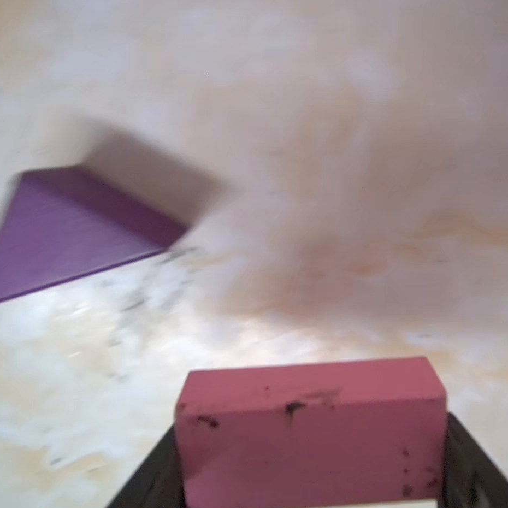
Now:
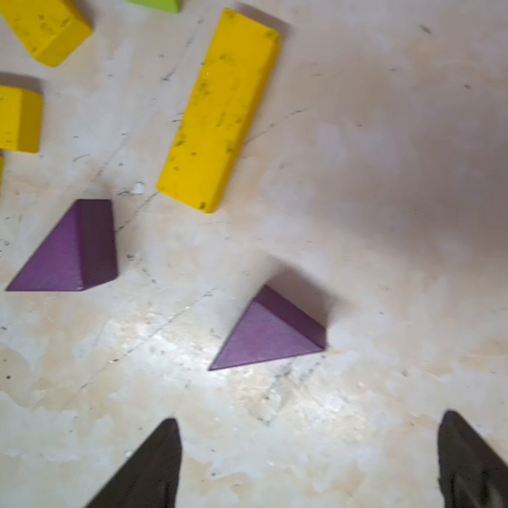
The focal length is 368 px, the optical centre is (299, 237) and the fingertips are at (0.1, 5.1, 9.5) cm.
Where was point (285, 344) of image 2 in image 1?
[96, 247]
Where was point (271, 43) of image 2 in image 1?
out of view
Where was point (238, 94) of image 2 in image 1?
out of view
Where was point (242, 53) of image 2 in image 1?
out of view
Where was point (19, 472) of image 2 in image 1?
out of view
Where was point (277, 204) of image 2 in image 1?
[74, 21]
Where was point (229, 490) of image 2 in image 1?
[83, 478]
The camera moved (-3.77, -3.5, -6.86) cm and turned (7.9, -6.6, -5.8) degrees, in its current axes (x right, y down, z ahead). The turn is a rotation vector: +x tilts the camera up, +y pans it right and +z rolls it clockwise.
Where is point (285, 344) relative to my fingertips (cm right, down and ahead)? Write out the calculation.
In image 1: (96, 247)
Lens distortion: small
Corrected for the turn = (96, 247) rotated by (-7.9, 6.6, 5.8) degrees = (144, 279)
Parallax in x = 144 - 285 = -141 px
Pixels from centre = 144 - 299 = -155 px
Depth = (focal length × move right - pixels from centre × move ahead) / parallax = (368 × (-3.77) - (-155) × (-6.86)) / (-141) = (-1387.36 - 1063.3) / (-141) = -2450.66 / (-141) = 17.4 cm
Right of the camera ≈ -0.6 cm
Down from the camera ≈ 4.7 cm
From the fingertips = (right, down, depth) - fingertips = (-0.6, 4.7, 17.4) - (0.1, 5.1, 9.5) = (-0.7, -0.4, 7.9) cm
Between the fingers? no
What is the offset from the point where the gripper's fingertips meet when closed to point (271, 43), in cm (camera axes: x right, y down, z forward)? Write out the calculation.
In image 1: out of view, so can't triangulate
Estimated depth ≈ 18.0 cm
Right of the camera ≈ -1.4 cm
Down from the camera ≈ -8.8 cm
From the fingertips = (right, down, depth) - fingertips = (-1.4, -8.8, 18.0) - (0.1, 5.1, 9.5) = (-1.5, -13.9, 8.5) cm
Between the fingers? no
